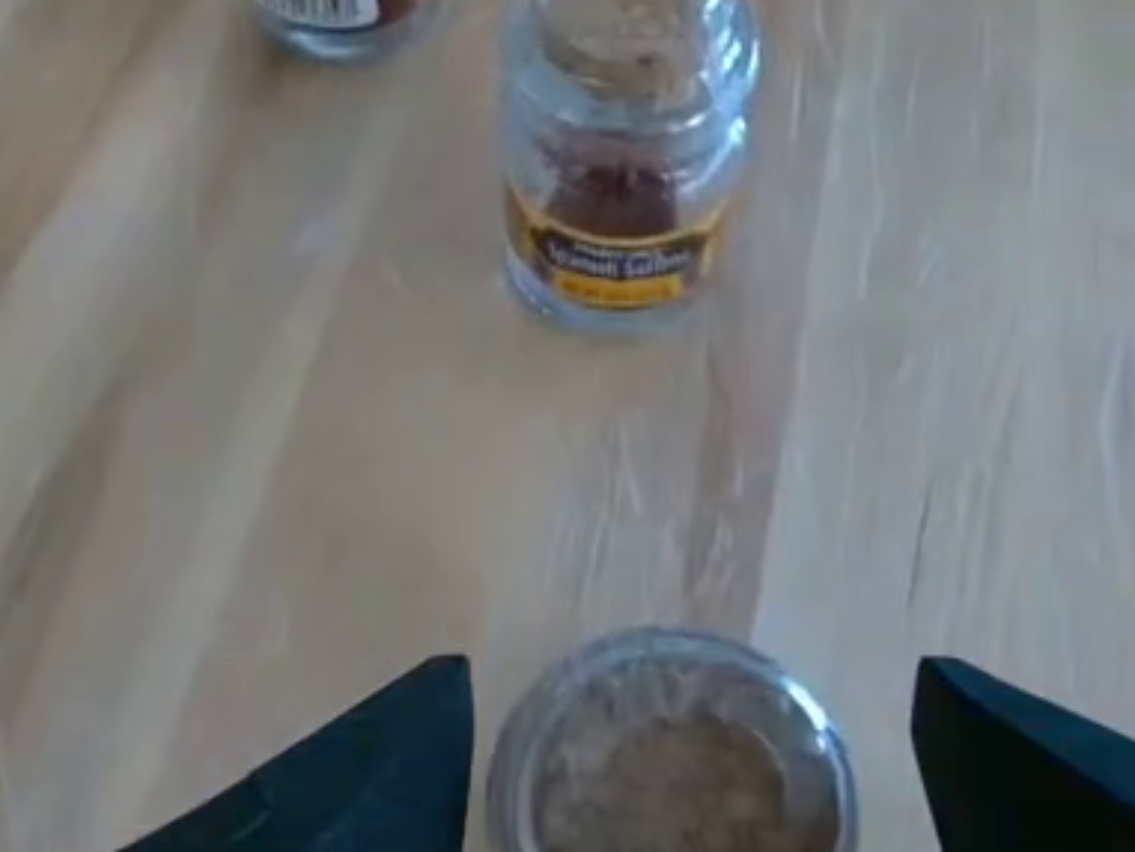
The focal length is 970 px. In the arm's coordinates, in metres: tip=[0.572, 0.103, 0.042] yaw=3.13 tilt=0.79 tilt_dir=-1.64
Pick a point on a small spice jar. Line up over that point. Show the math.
Small spice jar: pixel (627, 78)
Where the gripper would land: (656, 775)
Error right in the picture ≈ -0.007 m
Error up in the picture ≈ 0.086 m
Picture right, in the arm's axes = (cos(yaw), sin(yaw)) = (cos(3.13), sin(3.13)) = (-1.000, 0.012)
Picture up, in the arm's axes = (-sin(yaw), cos(yaw)) = (-0.012, -1.000)
Move = error right × picture right + error up × picture up = -0.007 × (-1.000, 0.012) + 0.086 × (-0.012, -1.000) = (0.006, -0.086) m
Target = tip + move = (0.572, 0.103) + (0.006, -0.086) = (0.578, 0.017) m
Length of the move = √(0.006² + (-0.086)²) = 0.086 m
Lined up before moving (within 0.02 m)? 0.086 ≥ 0.02, so no
